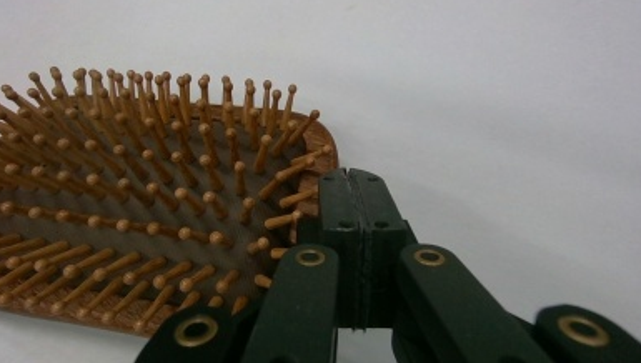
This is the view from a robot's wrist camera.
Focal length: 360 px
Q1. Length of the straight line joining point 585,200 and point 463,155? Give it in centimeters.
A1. 4 cm

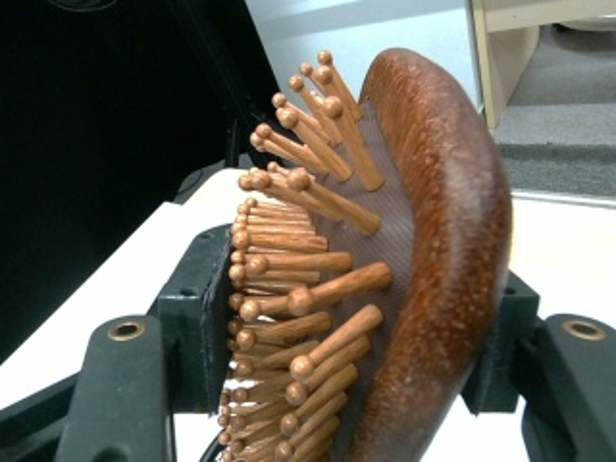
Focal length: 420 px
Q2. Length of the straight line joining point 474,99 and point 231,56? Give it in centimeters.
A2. 77 cm

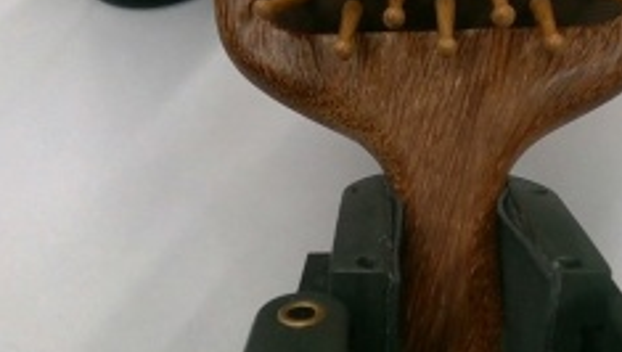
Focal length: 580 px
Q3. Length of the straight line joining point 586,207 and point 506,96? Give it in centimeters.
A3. 9 cm

